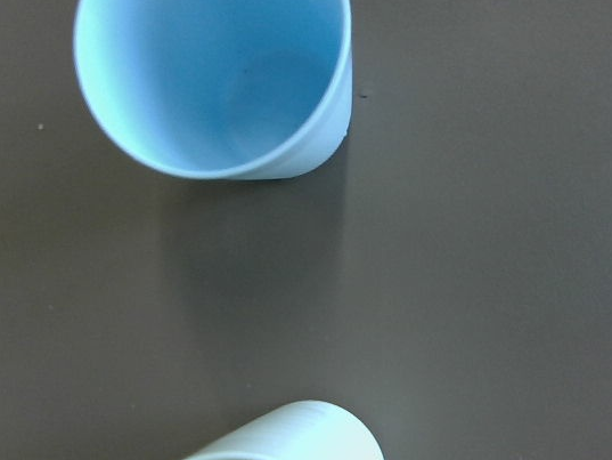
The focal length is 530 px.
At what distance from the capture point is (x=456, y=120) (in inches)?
8.08

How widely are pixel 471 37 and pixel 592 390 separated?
14.3 cm

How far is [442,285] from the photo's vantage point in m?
0.204

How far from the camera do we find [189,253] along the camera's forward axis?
227 mm

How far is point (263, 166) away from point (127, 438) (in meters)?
0.156

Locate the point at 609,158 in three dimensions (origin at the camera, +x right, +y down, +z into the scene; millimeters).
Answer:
(114, -27, 193)

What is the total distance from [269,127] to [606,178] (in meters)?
0.133

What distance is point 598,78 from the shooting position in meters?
0.194

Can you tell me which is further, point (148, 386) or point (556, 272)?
point (148, 386)

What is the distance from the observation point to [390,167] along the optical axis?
0.689ft

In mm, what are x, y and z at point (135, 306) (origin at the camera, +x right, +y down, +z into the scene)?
(-74, 33, 232)

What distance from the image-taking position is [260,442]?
0.515 ft

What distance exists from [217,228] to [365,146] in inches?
2.80

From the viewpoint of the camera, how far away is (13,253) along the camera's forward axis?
0.805ft

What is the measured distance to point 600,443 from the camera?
191mm

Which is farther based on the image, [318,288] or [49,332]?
[49,332]

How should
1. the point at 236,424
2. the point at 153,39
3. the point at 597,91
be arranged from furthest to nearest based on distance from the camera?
the point at 236,424 > the point at 597,91 > the point at 153,39

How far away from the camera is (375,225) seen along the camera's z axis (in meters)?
0.211

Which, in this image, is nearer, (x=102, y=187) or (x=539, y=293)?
(x=539, y=293)

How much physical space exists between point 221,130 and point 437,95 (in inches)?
3.47

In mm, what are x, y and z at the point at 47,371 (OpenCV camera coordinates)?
(-115, 63, 240)

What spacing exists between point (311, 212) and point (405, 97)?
6.0 cm

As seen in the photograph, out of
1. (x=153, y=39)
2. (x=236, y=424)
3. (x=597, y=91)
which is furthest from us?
(x=236, y=424)
